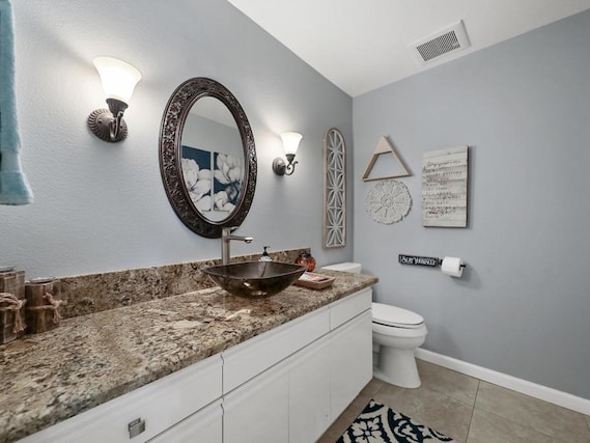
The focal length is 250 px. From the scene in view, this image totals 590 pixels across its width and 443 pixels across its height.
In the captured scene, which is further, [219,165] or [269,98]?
[269,98]

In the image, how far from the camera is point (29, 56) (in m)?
0.88

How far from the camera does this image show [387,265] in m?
2.45

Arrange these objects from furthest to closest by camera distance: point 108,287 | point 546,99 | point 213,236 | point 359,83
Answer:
point 359,83
point 546,99
point 213,236
point 108,287

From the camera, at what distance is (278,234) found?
1866 mm

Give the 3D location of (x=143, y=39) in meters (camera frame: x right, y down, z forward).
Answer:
(-0.72, -0.86, 1.17)

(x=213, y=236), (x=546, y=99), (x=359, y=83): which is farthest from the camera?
(x=359, y=83)

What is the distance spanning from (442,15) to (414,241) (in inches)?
65.3

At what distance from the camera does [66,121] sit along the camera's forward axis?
3.15ft

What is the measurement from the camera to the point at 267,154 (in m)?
1.79

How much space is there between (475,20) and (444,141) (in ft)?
2.64

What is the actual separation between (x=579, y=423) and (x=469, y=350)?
61cm

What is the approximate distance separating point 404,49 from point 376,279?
5.90 feet

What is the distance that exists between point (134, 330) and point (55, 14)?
4.02 feet

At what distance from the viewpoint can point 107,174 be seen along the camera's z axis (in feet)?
3.48

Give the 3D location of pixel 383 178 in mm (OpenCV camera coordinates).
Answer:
(850, -413, 2454)

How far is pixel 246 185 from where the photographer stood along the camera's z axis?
161 centimetres

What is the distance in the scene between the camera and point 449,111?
213 cm

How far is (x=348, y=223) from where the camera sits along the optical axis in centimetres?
260

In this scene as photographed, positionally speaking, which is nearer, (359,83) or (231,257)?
(231,257)

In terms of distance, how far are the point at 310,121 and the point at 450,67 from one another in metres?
1.24

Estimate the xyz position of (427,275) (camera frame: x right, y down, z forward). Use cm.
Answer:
(116, 47, 222)

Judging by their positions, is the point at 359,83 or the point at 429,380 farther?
the point at 359,83
